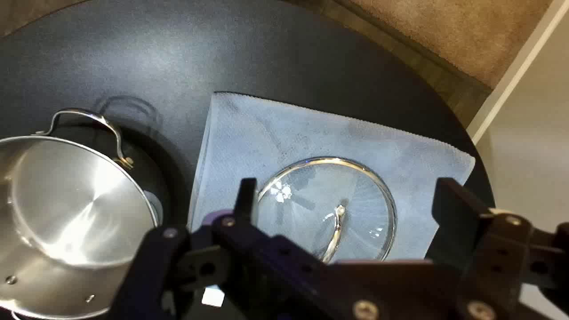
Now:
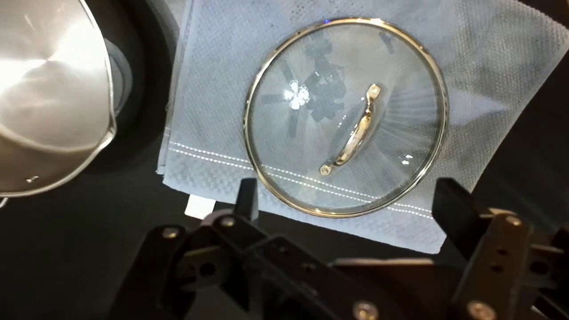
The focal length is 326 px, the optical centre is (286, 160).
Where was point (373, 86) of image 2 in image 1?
[340, 207]
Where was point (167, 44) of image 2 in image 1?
[186, 182]
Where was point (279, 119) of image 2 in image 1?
[272, 228]
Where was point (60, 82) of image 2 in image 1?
[102, 215]
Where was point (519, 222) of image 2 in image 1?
on the gripper
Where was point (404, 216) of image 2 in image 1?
hidden
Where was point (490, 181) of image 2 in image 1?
[433, 258]
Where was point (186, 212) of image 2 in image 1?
[202, 301]
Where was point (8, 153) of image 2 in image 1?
[61, 273]
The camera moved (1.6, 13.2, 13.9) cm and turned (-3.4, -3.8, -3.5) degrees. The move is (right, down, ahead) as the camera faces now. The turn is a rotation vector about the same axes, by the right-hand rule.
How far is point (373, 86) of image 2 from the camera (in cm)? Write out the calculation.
Same point in image 1: (340, 207)
Lens distortion: small
Without the rotation = (340, 207) rotated by (3.4, 3.8, 3.5) degrees = (360, 192)
Parallax in y = 192 - 86 = 106 px
Pixels from centre = 192 - 160 = 32 px
Depth = (focal length × move down - pixels from centre × move ahead) / parallax = (326 × 13.2 - 32 × 13.9) / 106 = (4303.2 - 444.8) / 106 = 3858.4 / 106 = 36.4 cm
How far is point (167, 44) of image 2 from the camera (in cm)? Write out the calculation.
Same point in image 1: (186, 182)
Lens distortion: small
Without the rotation = (186, 182) rotated by (3.4, 3.8, 3.5) degrees = (209, 157)
Parallax in y = 157 - 44 = 113 px
Pixels from centre = 157 - 160 = -3 px
Depth = (focal length × move down - pixels from centre × move ahead) / parallax = (326 × 13.2 - (-3) × 13.9) / 113 = (4303.2 - (-41.7)) / 113 = 4344.9 / 113 = 38.5 cm
